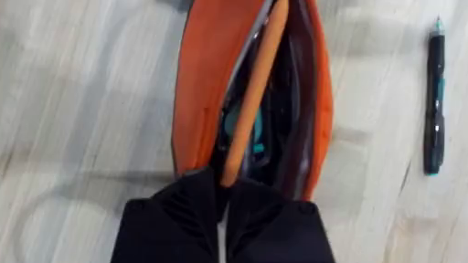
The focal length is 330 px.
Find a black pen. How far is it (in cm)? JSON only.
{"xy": [435, 118], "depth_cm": 31.1}
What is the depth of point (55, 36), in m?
0.26
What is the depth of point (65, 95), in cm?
26.6
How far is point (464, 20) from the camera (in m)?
0.32
